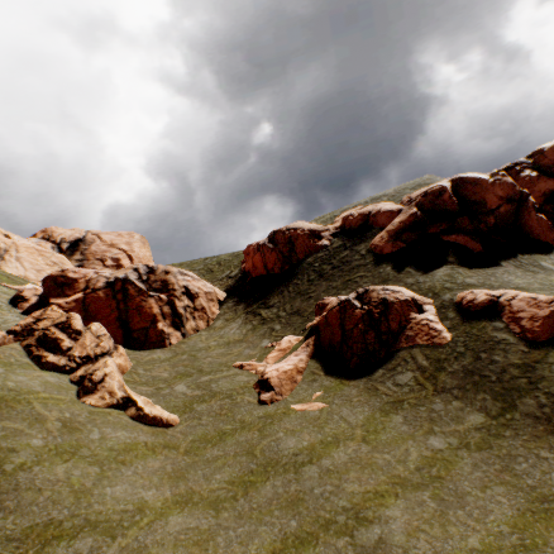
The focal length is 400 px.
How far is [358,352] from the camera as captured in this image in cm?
1980

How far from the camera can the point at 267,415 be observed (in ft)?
56.9

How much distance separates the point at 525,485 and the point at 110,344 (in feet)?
66.2

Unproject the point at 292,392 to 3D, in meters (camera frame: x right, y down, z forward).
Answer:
(0.77, 5.66, 19.10)

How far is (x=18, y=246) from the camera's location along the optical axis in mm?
51808

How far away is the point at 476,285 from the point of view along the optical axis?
21.3 metres

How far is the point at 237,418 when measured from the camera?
56.9 ft

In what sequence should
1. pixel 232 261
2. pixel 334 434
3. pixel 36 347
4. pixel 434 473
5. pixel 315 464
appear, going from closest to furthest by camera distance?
pixel 434 473
pixel 315 464
pixel 334 434
pixel 36 347
pixel 232 261

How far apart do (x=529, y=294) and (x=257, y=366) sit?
45.3ft

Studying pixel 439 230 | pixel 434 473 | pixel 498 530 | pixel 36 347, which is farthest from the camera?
pixel 439 230

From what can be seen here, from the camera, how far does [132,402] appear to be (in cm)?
1771

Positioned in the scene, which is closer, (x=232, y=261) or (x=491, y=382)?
(x=491, y=382)

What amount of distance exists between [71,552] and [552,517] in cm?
1343

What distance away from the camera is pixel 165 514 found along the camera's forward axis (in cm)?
1194

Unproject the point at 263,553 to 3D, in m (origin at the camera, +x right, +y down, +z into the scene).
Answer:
(-0.37, 7.78, 10.56)

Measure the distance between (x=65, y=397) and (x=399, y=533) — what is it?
14360 mm

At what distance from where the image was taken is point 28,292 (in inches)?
1170

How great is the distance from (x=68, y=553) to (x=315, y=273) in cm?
2246

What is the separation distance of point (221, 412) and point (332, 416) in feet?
16.4

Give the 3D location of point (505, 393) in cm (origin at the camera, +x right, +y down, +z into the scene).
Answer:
(877, 453, 1511)

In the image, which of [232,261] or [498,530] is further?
[232,261]

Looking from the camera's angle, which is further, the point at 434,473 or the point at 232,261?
the point at 232,261

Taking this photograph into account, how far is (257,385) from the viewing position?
20038 mm
